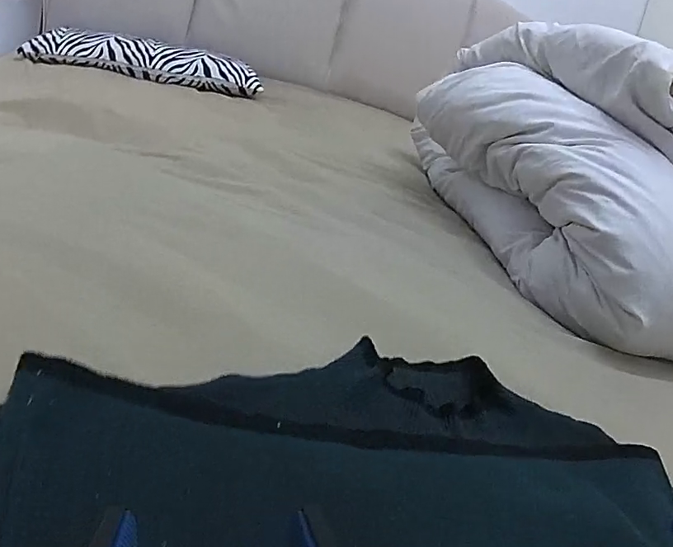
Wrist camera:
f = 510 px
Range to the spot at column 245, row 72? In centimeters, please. About 117.5 cm from the camera.
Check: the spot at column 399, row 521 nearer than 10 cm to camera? No.
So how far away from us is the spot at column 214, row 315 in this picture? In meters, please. Around 0.302 m.
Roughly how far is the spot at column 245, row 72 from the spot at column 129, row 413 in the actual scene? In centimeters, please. I get 113.7 cm.
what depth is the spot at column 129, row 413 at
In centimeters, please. Its depth is about 19.1 cm.
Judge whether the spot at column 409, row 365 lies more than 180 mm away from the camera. Yes.
